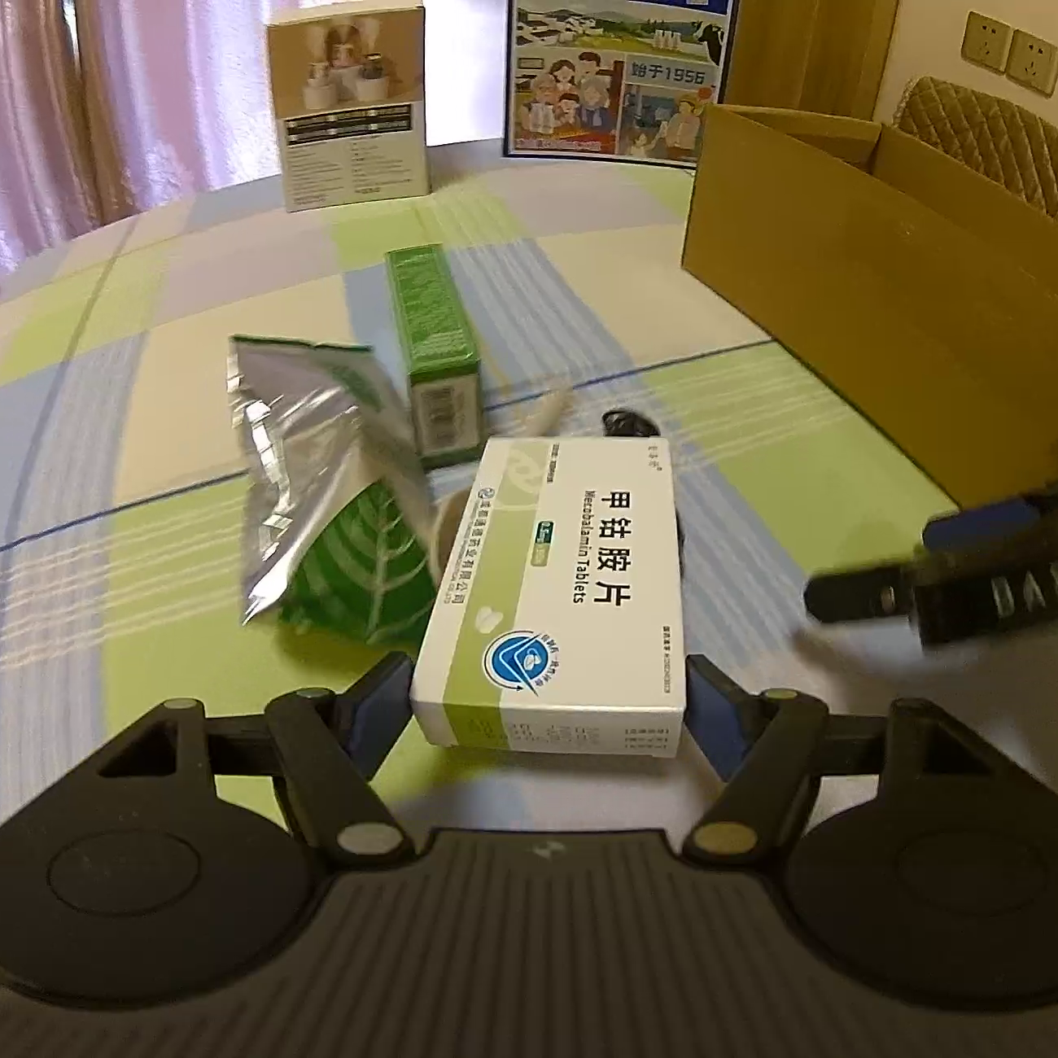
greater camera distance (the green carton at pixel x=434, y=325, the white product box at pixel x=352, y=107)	The white product box
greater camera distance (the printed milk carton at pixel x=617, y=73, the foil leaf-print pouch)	The printed milk carton
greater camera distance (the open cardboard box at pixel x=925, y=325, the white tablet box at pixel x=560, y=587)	The open cardboard box
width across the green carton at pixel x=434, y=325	31 millimetres
